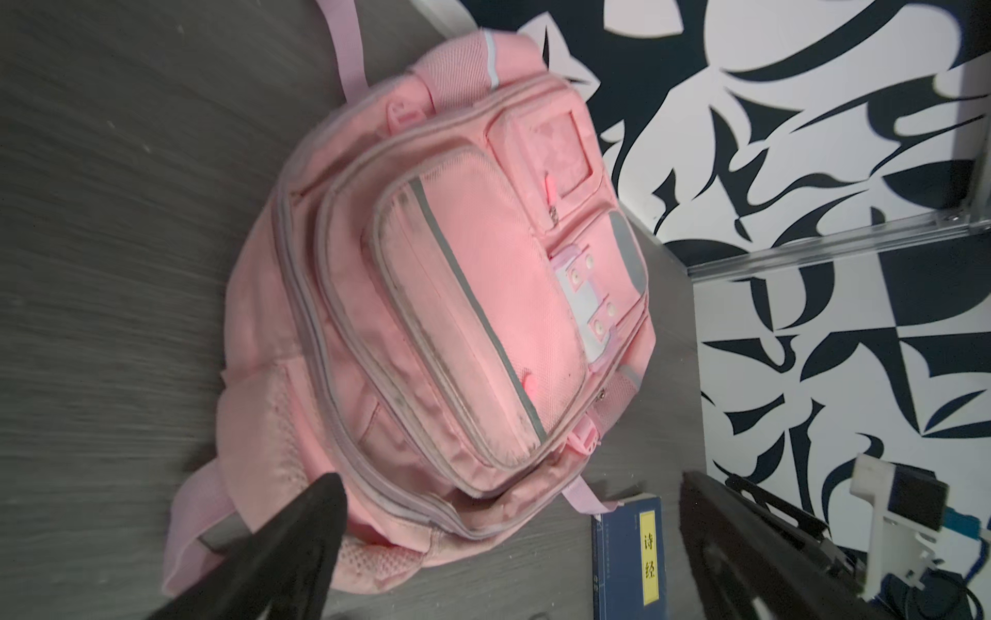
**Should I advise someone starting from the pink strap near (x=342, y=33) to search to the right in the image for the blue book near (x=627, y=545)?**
Yes.

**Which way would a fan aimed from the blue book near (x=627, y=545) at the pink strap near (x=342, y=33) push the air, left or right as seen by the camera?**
Left.

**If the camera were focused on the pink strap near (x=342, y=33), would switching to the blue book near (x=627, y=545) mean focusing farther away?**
Yes.

